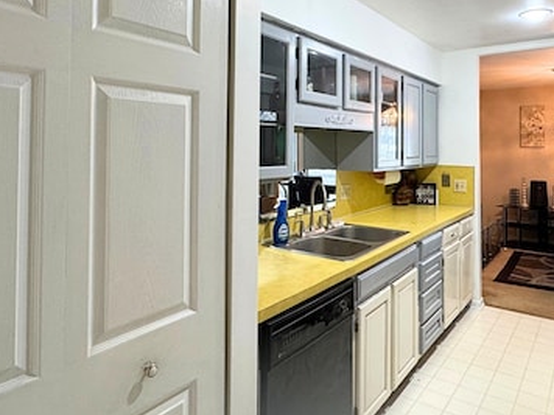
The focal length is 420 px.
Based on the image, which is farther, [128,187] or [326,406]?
[326,406]

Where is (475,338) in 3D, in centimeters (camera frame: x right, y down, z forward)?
(149, 95, 325)

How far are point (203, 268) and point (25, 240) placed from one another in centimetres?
45

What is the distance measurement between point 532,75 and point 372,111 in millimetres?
3512

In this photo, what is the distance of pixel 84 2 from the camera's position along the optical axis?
87cm

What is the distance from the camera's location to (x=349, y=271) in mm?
1874

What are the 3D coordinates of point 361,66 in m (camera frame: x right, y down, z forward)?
(0.54, -0.89, 2.53)

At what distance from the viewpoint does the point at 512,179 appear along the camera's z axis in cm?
610

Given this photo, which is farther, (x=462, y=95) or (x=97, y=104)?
(x=462, y=95)

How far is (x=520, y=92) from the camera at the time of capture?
586 cm

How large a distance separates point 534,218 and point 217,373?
230 inches

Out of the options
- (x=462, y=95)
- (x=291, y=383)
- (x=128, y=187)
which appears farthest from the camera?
(x=462, y=95)

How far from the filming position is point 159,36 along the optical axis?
3.34ft

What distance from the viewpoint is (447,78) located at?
12.2 feet

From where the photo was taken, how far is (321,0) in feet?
6.85

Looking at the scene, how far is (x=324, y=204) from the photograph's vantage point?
110 inches

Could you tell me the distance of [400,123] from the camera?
121 inches

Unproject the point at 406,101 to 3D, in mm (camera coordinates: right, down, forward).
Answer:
(1013, -828, 3143)

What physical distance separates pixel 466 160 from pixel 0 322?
366 centimetres

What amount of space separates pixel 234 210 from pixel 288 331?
21.2 inches

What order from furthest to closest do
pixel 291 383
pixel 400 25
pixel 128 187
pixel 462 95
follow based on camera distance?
pixel 462 95, pixel 400 25, pixel 291 383, pixel 128 187

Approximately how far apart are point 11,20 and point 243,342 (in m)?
1.01

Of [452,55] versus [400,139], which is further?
[452,55]
